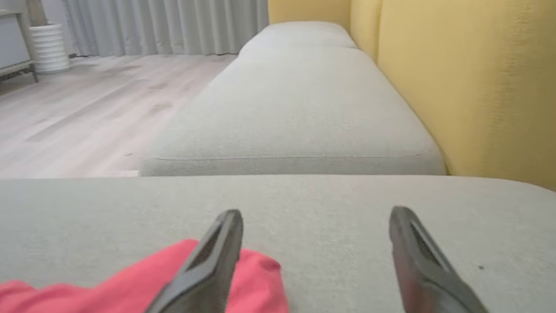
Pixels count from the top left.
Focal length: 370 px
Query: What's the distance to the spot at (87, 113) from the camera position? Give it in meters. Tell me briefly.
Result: The range from the camera to the spot at (87, 113) is 2.082 m.
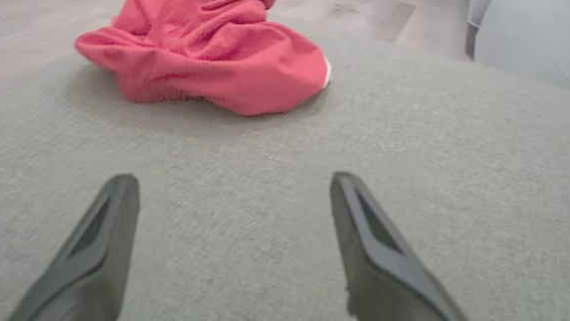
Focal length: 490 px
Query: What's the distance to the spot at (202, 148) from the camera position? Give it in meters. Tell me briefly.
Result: The range from the camera to the spot at (202, 148) is 0.286 m.
